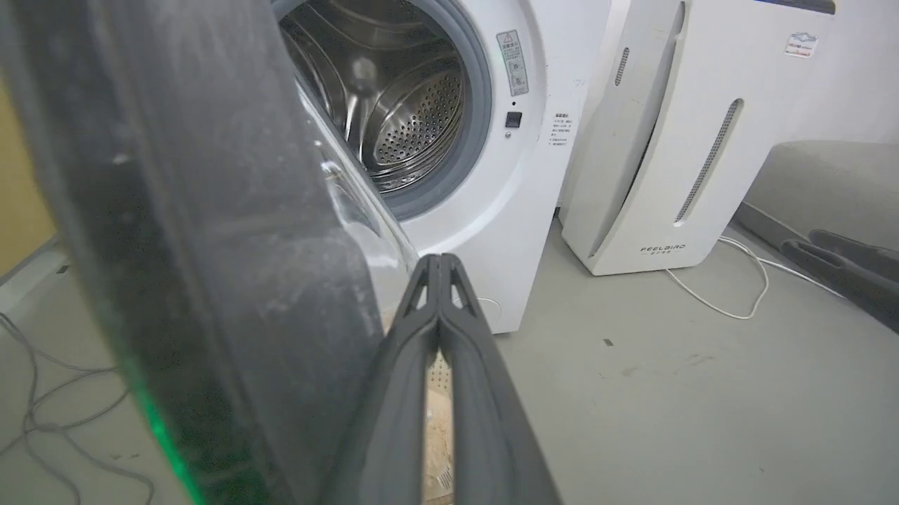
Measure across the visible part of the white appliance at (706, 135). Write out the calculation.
Physical size ≈ 41.4 cm
Edge pixels: (602, 95), (764, 158)
Apparent size = √((764 - 602)² + (158 - 95)²) = 174 px
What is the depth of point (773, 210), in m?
1.146
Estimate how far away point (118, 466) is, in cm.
51.2
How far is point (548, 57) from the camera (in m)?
0.433
